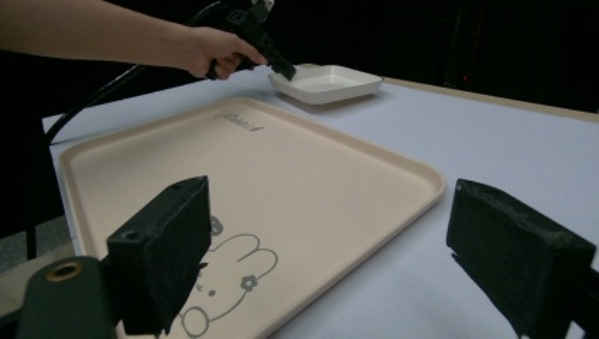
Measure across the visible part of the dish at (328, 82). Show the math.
Actual span ~ 17.9 cm
Edge pixels: (271, 84), (380, 84)
Span in pixels = 380 - 271 = 109 px
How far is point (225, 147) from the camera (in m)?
0.375
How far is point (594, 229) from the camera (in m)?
0.218
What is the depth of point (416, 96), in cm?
46.8
